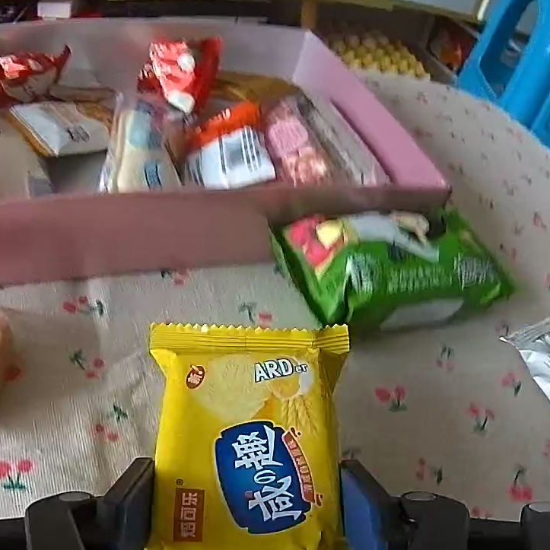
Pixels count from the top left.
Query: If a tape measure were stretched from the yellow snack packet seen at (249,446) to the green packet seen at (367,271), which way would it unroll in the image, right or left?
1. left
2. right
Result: 2
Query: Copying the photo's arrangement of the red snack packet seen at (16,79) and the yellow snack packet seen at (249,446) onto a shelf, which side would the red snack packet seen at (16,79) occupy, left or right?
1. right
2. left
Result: 2
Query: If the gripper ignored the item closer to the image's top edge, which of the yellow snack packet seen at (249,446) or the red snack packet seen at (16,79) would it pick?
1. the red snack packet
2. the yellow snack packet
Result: 2
